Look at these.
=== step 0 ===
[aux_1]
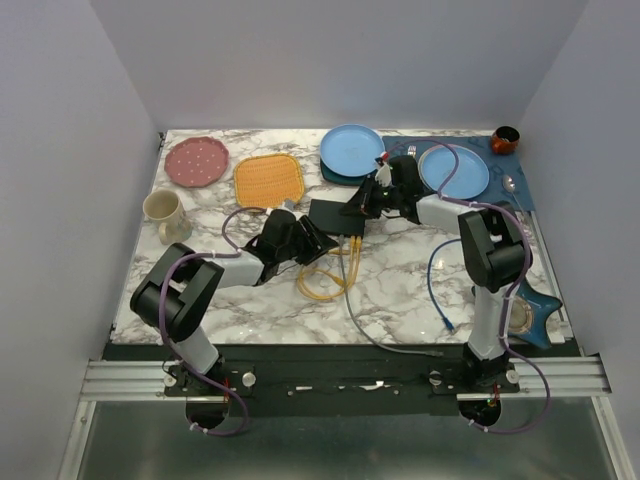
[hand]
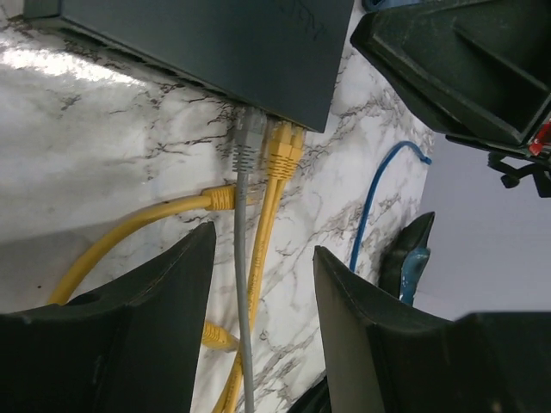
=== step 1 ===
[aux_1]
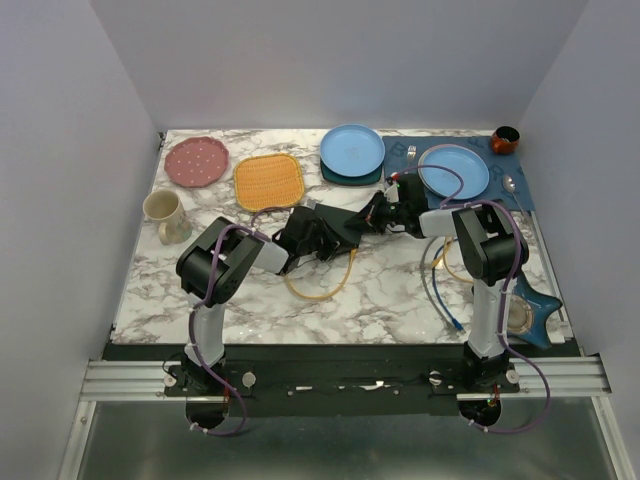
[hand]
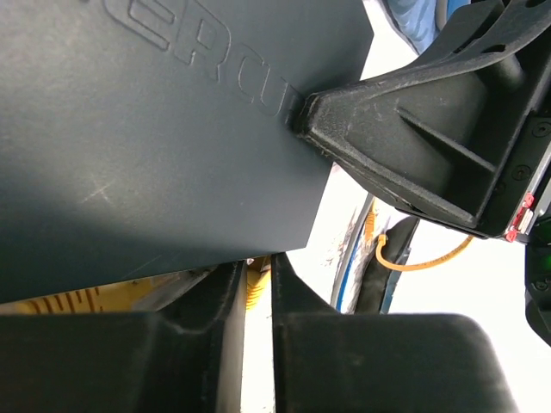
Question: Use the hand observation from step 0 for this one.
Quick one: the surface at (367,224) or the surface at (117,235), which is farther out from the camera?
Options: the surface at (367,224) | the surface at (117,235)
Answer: the surface at (367,224)

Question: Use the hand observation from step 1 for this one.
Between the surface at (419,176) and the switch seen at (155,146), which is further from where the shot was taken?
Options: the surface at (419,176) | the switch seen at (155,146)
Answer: the surface at (419,176)

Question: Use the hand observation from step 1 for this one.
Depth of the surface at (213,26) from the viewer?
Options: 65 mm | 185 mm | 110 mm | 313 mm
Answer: 65 mm

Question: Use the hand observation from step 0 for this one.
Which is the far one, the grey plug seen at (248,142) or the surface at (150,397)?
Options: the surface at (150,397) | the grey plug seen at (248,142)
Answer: the grey plug seen at (248,142)

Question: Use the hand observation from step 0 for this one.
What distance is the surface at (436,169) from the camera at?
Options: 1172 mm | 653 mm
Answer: 653 mm

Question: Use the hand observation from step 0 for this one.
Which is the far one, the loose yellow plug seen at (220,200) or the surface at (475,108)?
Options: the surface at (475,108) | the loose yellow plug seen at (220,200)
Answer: the loose yellow plug seen at (220,200)

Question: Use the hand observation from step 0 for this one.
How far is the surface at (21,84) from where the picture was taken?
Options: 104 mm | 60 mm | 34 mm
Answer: 104 mm

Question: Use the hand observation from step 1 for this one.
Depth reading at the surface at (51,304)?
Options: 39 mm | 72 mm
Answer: 72 mm

